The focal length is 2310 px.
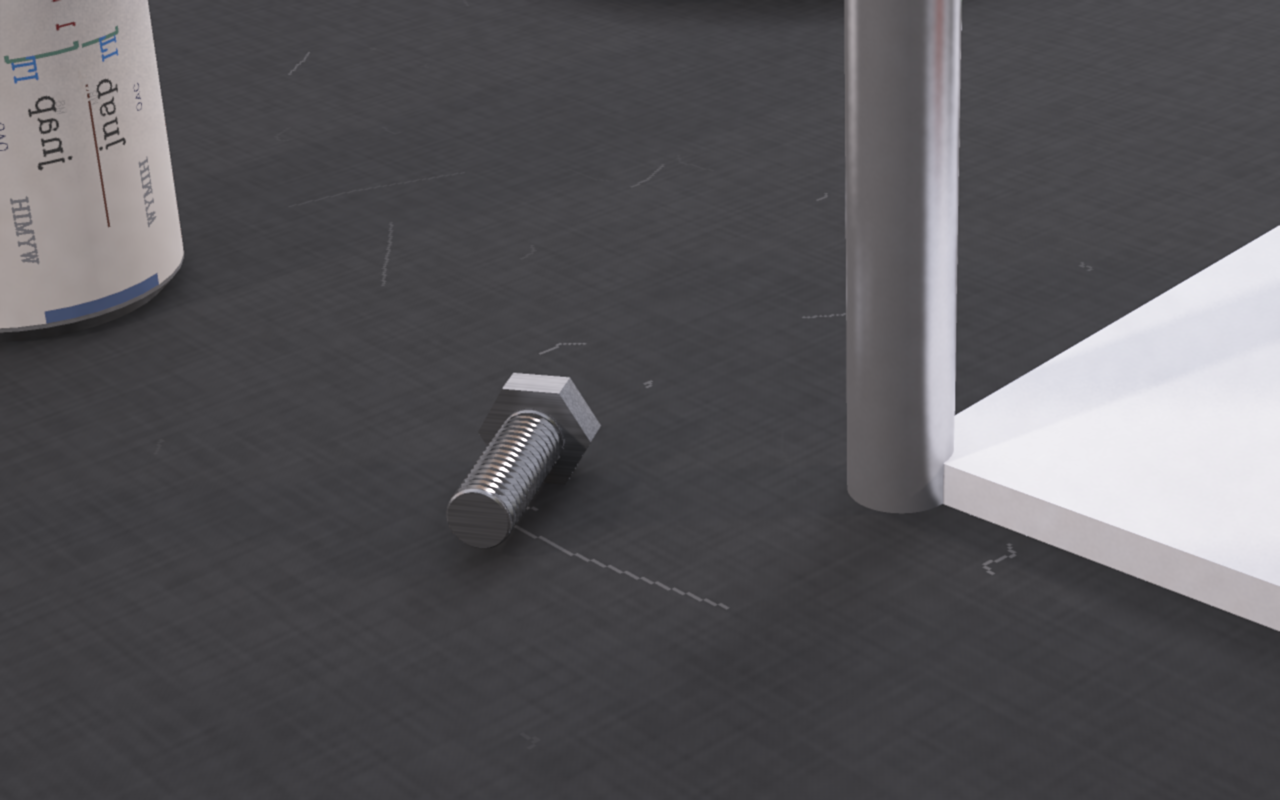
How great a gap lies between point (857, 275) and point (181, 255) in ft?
0.613

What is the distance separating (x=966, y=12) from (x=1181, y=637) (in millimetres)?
339

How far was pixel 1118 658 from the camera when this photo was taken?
36.4cm

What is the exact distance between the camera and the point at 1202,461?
404 mm

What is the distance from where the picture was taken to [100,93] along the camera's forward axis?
0.477 meters

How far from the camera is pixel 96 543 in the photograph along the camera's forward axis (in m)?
0.412

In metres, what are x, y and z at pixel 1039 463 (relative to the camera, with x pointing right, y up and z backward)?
(0.070, -0.011, -0.406)

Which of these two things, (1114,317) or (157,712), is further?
(1114,317)

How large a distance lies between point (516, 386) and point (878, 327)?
68 millimetres

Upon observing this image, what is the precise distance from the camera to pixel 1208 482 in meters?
0.397

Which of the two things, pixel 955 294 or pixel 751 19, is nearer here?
pixel 955 294

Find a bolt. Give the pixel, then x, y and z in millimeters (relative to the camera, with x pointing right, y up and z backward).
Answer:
(520, 455), at (-21, -10, -405)

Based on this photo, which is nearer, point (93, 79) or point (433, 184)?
point (93, 79)

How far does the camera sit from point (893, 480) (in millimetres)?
406

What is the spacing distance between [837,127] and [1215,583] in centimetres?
24.1

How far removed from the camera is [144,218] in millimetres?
496

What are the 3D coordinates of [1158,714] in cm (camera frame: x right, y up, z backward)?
(7.8, -4.8, -34.9)

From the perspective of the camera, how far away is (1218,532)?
381mm
